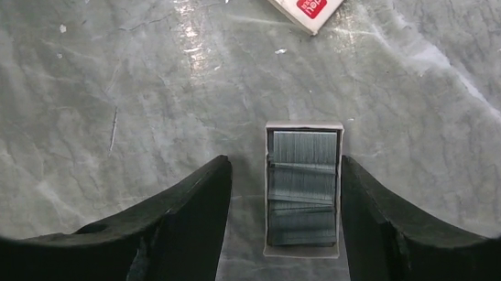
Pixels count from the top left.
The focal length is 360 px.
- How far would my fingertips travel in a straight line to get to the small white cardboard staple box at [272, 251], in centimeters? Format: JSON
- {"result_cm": 4.0}
